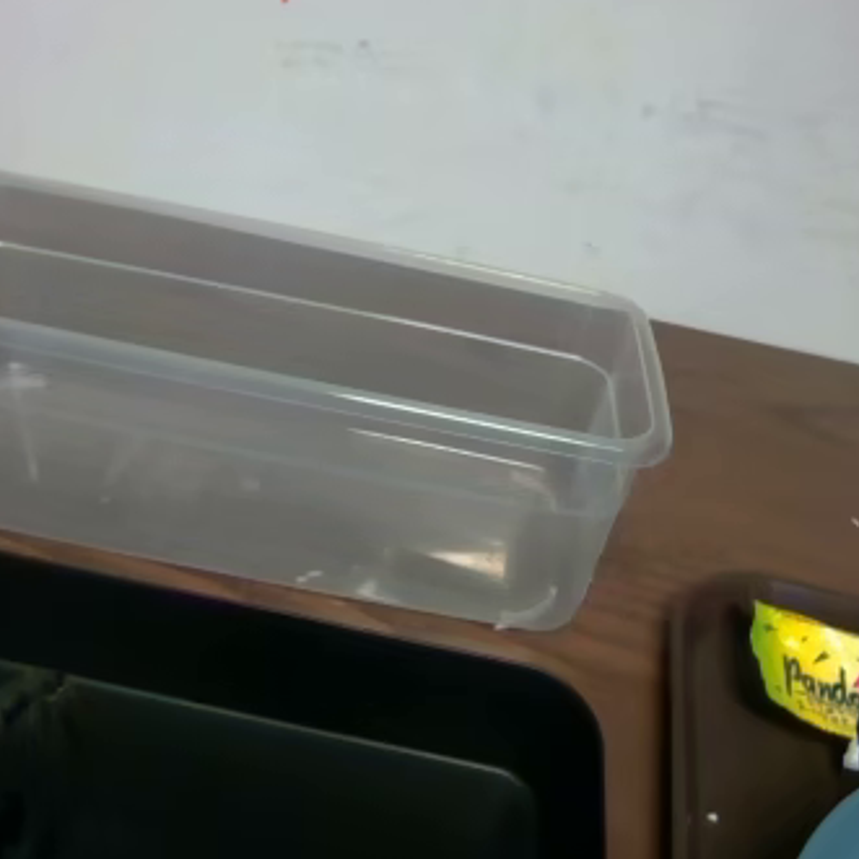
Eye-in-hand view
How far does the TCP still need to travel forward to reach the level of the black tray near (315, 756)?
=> 123mm.
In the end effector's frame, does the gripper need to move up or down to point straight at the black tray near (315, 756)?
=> Down.
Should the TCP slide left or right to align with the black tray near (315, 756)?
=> Left.
